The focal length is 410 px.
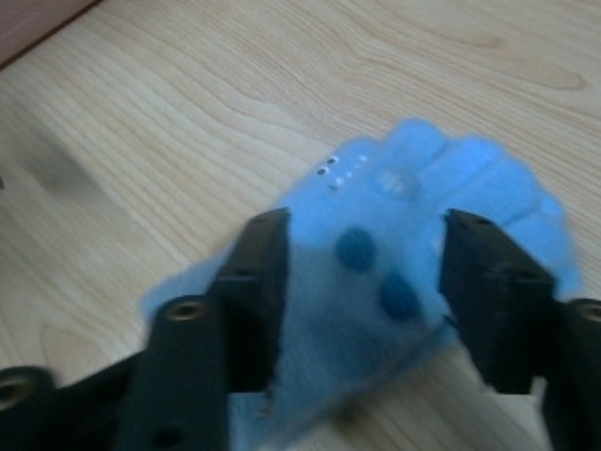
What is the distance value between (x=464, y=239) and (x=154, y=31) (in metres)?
0.21

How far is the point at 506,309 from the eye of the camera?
0.227 ft

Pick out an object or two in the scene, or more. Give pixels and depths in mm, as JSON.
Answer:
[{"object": "folded blue fleece glove", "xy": [417, 217], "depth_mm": 131}]

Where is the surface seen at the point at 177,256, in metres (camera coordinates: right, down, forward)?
(-0.048, 0.012, 0.164)

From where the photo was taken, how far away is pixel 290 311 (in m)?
0.11

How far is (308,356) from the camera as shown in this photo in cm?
10.7

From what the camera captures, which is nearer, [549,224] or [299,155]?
[549,224]

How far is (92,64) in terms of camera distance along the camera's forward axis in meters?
0.22

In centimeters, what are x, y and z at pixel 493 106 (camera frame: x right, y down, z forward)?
(8.4, -5.2, 17.2)

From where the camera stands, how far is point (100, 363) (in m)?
0.15

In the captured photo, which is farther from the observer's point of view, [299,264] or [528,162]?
[528,162]

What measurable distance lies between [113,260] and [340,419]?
107mm

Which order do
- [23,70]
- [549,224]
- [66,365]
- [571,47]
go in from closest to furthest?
[549,224], [66,365], [571,47], [23,70]

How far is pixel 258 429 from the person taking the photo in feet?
0.30

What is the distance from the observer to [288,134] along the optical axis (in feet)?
0.60

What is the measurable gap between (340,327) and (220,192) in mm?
86

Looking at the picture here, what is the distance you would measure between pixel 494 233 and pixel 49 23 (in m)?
0.26

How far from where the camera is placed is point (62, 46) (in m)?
0.23
